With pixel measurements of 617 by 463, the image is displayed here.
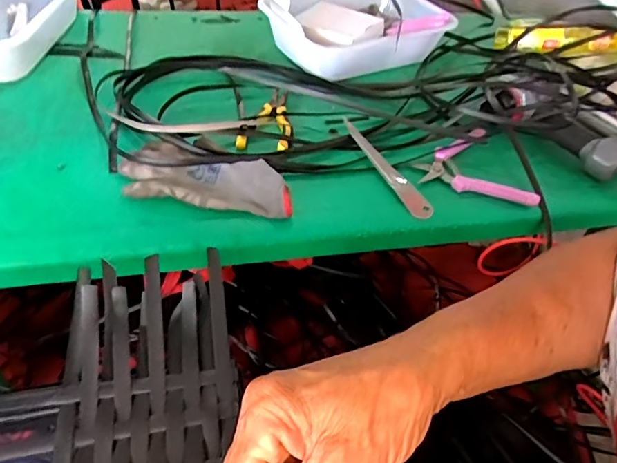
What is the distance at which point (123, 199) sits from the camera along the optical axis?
52.4cm

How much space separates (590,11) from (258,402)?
80.1cm

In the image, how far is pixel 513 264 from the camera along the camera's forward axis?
111.7cm

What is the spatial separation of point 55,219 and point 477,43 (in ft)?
2.262

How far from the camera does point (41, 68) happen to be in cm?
69.0

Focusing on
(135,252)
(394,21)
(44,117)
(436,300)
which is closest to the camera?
(135,252)

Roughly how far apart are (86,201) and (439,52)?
0.591 meters

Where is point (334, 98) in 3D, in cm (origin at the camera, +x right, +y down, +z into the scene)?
(3.6, -18.3, 67.3)

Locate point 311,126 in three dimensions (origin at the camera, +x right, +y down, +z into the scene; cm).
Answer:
(0.4, -14.2, 66.1)

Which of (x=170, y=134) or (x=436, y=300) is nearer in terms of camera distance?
(x=170, y=134)

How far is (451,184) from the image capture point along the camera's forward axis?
23.00 inches

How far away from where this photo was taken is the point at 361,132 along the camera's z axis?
0.637 meters

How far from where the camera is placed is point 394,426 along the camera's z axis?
0.200 meters

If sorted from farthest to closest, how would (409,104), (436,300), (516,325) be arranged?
(436,300), (409,104), (516,325)

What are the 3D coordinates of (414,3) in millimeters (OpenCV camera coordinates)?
(170, -365, 782)

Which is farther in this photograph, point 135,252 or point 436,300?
point 436,300

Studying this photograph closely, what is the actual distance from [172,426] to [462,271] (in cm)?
93.2

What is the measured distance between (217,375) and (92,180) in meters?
0.360

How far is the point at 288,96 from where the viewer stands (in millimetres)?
682

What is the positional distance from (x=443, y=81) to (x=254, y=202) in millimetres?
352

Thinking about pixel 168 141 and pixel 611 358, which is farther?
pixel 168 141

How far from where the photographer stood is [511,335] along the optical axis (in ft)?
0.849

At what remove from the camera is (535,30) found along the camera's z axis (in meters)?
0.770
